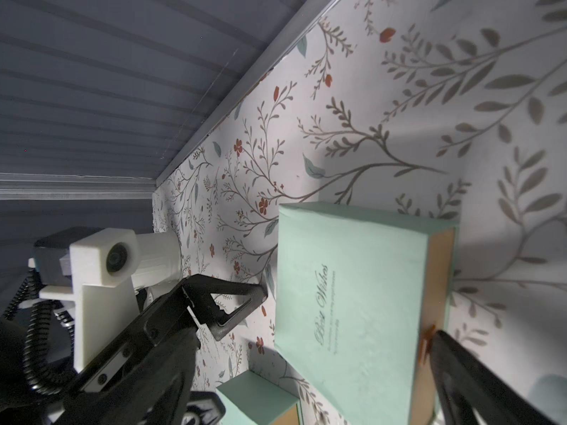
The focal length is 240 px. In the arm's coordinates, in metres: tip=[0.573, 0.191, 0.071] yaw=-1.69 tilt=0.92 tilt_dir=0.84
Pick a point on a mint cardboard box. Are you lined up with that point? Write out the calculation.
Mint cardboard box: at (366, 263)
Going straight down, the gripper lands at: (344, 330)
Offset right in the image: about 0.013 m
Offset up in the image: about 0.030 m
Image right, in the arm's axes = (cos(yaw), sin(yaw)) = (cos(-1.69), sin(-1.69)) = (-0.119, -0.993)
Image up, in the arm's axes = (-sin(yaw), cos(yaw)) = (0.993, -0.119)
Move = offset right * image right + offset up * image up = 0.013 * (-0.119, -0.993) + 0.030 * (0.993, -0.119) = (0.028, -0.016) m
Target = tip + move = (0.573, 0.191) + (0.028, -0.016) = (0.601, 0.175) m
Distance to move = sqrt(0.028^2 + (-0.016)^2) = 0.032 m
Lined up (within 0.02 m)? 0.032 >= 0.02, so no
